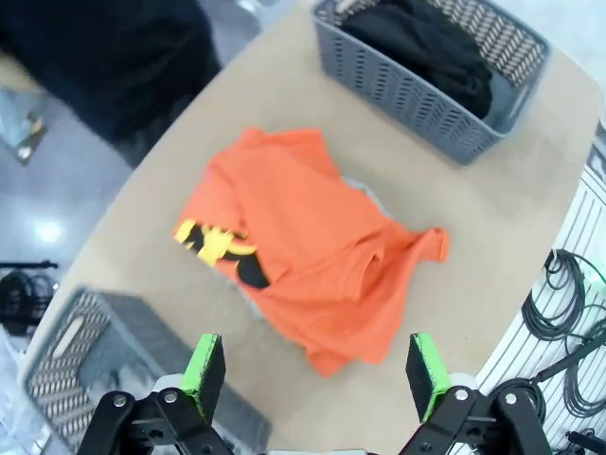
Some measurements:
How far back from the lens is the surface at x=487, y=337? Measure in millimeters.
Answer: Roughly 417 mm.
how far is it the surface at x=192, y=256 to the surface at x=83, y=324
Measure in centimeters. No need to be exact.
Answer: Roughly 19 cm.
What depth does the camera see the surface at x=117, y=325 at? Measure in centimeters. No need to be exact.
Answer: Roughly 33 cm.
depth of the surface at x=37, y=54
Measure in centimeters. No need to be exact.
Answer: Roughly 35 cm.
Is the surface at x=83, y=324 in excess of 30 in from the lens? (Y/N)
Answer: N.
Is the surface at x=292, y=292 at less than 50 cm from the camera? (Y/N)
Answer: Y.
